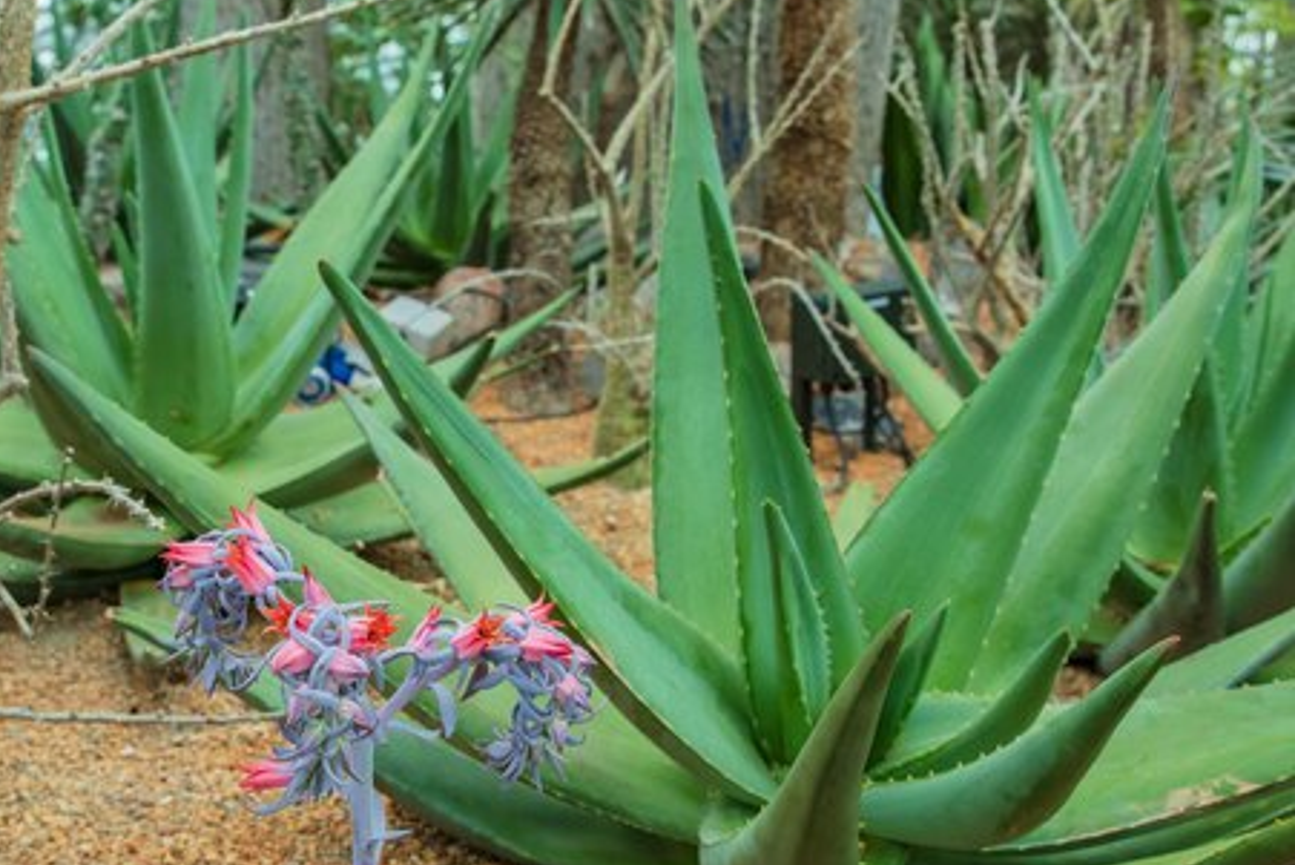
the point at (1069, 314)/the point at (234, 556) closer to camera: The point at (234, 556)
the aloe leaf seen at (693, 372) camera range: 1.73m
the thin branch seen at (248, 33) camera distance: 1.43m
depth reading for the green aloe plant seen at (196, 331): 2.26m
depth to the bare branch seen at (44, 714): 1.65m
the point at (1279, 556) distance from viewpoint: 1.84m
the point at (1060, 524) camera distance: 1.68m
